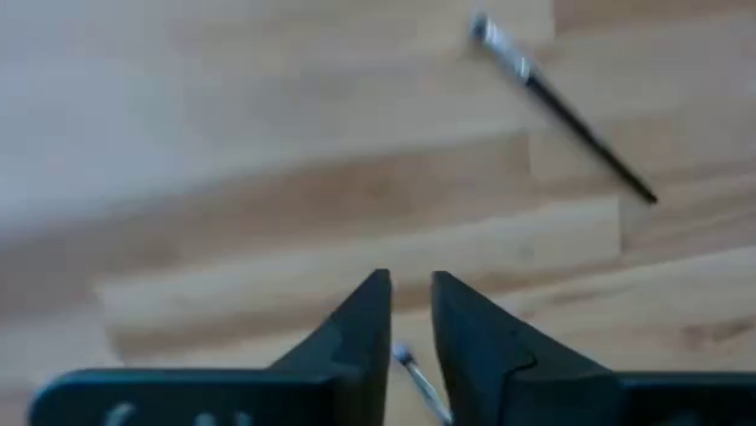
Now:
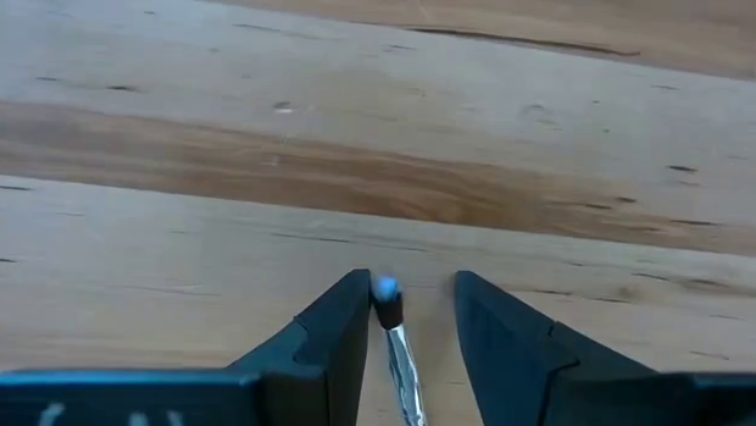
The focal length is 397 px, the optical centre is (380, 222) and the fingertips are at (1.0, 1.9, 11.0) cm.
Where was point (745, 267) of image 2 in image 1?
[581, 285]
